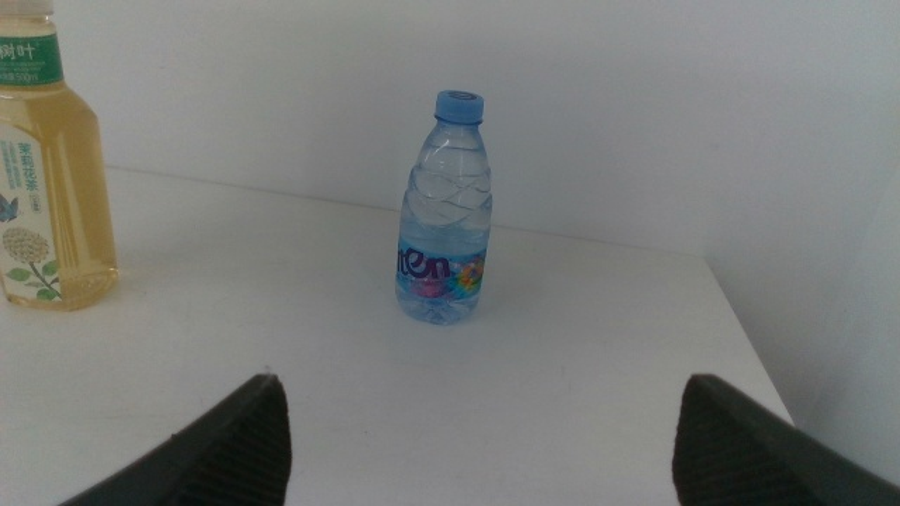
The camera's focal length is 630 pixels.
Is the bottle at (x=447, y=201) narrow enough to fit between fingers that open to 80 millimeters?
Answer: Yes.
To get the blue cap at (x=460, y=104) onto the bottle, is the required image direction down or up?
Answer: Down.
